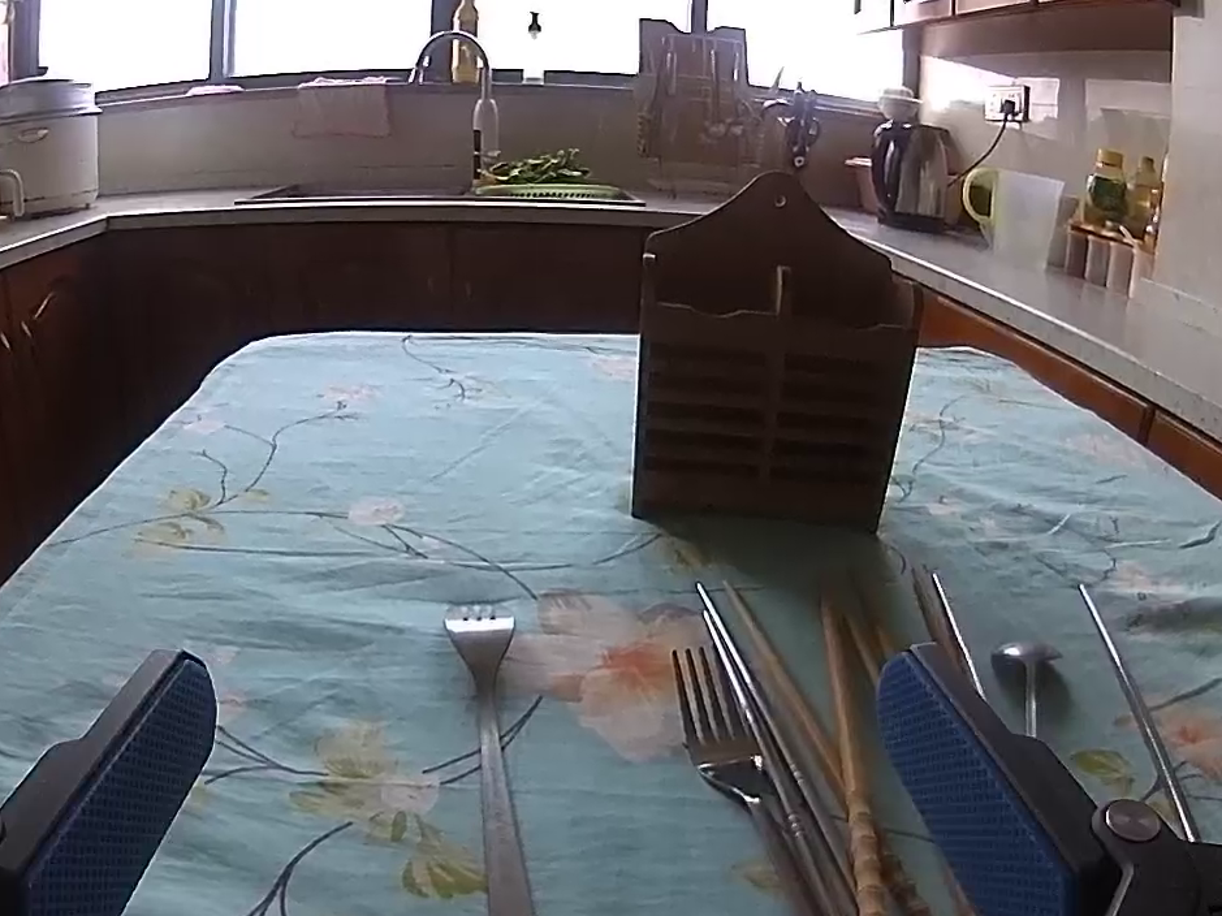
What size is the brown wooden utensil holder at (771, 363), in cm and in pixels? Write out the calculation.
Physical size ≈ 20.5 cm
Edge pixels: (764, 520), (790, 169)
Apparent size = √((790 - 764)² + (520 - 169)²) = 352 px
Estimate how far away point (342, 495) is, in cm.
45.5
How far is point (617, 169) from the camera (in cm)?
204.5
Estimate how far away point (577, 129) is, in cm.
201.8
